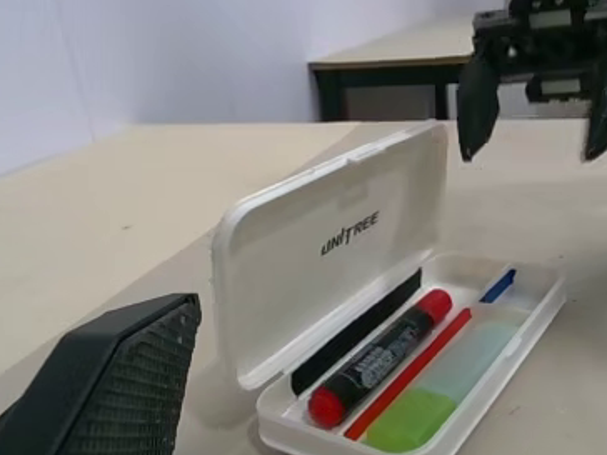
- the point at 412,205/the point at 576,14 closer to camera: The point at 576,14.
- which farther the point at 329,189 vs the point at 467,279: The point at 467,279.
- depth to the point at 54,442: 6.3 cm.
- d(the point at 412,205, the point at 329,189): 8.5 cm.
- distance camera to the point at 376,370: 29.0 cm.
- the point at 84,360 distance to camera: 7.5 cm.
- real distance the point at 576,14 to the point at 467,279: 15.8 cm.
